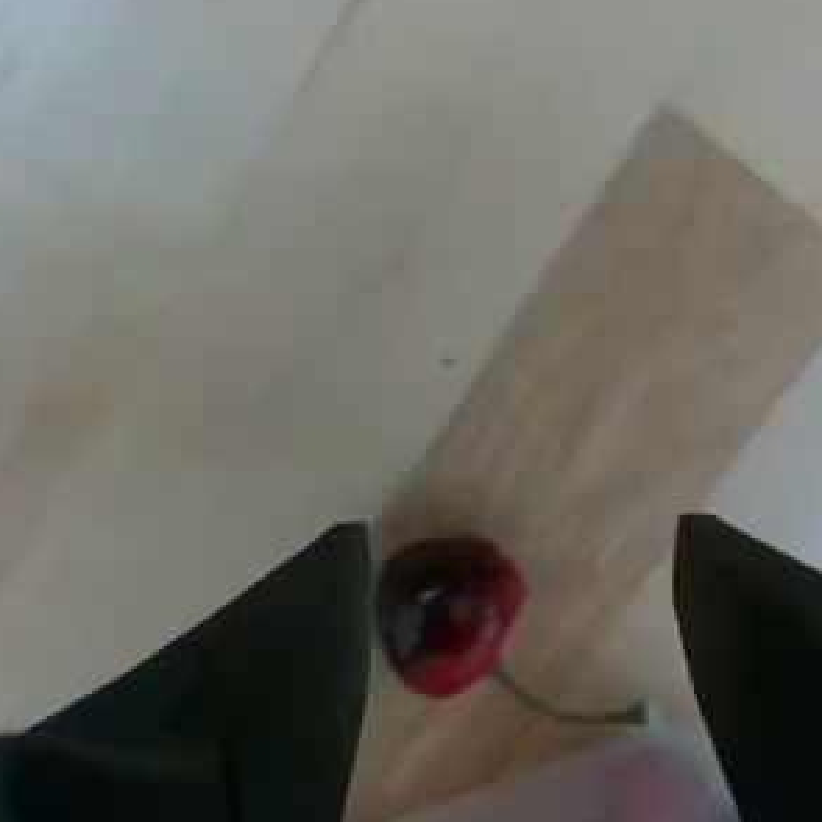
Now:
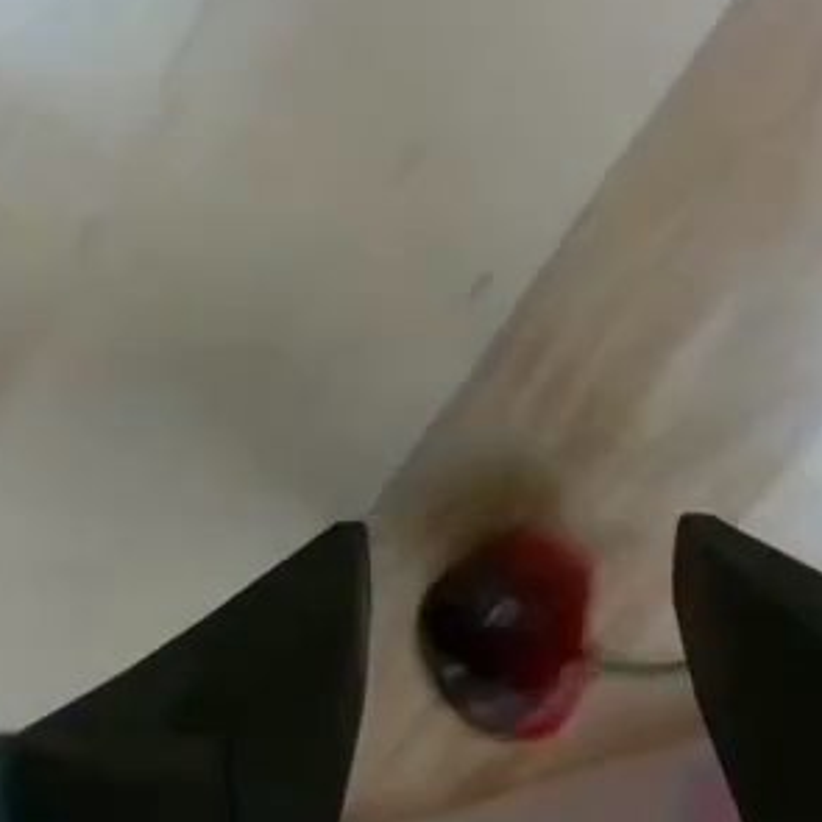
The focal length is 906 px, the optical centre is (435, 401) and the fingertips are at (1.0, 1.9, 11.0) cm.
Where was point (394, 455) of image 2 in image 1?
[381, 495]
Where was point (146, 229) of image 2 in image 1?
[201, 310]
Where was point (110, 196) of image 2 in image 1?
[178, 285]
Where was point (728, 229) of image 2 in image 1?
[629, 324]
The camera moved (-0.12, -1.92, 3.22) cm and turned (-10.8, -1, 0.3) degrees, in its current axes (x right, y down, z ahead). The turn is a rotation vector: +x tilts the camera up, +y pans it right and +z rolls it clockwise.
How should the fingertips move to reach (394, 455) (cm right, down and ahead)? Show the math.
Match in image 1: (381, 495)
Lens distortion: small
Corrected for the turn = (381, 495) rotated by (10.8, 1, -0.3) degrees = (397, 324)
Shift in y = 324 − 455 = -131 px
Pixels from centre = 324 − 401 = -77 px
Depth = (focal length × move down − pixels from centre × move ahead) / shift = (906 × (-1.92) − (-77) × 3.22) / (-131) = (-1739.52 − (-247.94)) / (-131) = -1491.58 / (-131) = 11.4 cm
Right of the camera = (x − centre x) × depth / focal length = (394 − 435) × 11.4 / 906 = -0.5 cm
Down from the camera = (y − centre y) × depth / focal length = (455 − 401) × 11.4 / 906 = 0.7 cm
Offset = (right, down, depth) − fingertips = (-0.5, 0.7, 11.4) − (1.0, 1.9, 11.0) = (-1.5, -1.2, 0.4) cm
If I closed now, would that point be between the fingertips? maybe
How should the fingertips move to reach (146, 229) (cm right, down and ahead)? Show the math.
Match in image 1: (201, 310)
Lens distortion: small
Corrected for the turn = (201, 310) rotated by (10.8, 1, -0.3) degrees = (208, 134)
Shift in y = 134 − 229 = -95 px
Pixels from centre = 134 − 401 = -267 px
Depth = (focal length × move down − pixels from centre × move ahead) / shift = (906 × (-1.92) − (-267) × 3.22) / (-95) = (-1739.52 − (-859.74)) / (-95) = -879.78 / (-95) = 9.3 cm
Right of the camera = (x − centre x) × depth / focal length = (146 − 435) × 9.3 / 906 = -3.0 cm
Down from the camera = (y − centre y) × depth / focal length = (229 − 401) × 9.3 / 906 = -1.8 cm
Offset = (right, down, depth) − fingertips = (-3.0, -1.8, 9.3) − (1.0, 1.9, 11.0) = (-4.0, -3.7, -1.7) cm
If I closed now, would that point be between the fingertips? no
